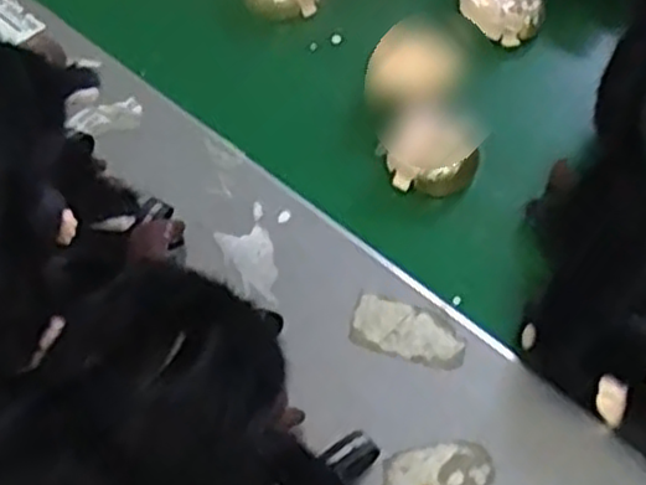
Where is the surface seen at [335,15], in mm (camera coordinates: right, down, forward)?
(8, -138, 519)

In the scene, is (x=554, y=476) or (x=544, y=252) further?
(x=544, y=252)

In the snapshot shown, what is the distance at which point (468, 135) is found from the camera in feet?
1.484

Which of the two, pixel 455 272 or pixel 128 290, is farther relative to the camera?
pixel 455 272

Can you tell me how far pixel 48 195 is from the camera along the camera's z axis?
0.991ft

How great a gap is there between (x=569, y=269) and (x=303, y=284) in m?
0.119

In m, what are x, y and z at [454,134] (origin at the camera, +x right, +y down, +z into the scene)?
(0.069, -0.057, 0.449)

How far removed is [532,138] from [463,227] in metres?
0.072

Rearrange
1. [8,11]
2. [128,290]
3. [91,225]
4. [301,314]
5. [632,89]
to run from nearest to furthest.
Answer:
[128,290] → [91,225] → [301,314] → [632,89] → [8,11]

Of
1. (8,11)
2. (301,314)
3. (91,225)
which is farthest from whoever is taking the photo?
(8,11)

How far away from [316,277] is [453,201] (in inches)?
3.86

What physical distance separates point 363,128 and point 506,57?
10.6 cm

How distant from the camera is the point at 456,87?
0.464m

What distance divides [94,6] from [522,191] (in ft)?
0.986

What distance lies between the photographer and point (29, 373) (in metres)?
0.283

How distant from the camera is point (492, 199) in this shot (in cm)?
44.1

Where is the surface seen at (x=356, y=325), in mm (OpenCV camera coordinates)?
(14, 35, 366)

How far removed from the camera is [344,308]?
370mm

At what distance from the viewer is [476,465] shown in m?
0.333

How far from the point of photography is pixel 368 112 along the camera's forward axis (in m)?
0.455

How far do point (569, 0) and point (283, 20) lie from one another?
17.9 centimetres

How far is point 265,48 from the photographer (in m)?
0.515

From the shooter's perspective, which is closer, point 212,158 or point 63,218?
point 63,218
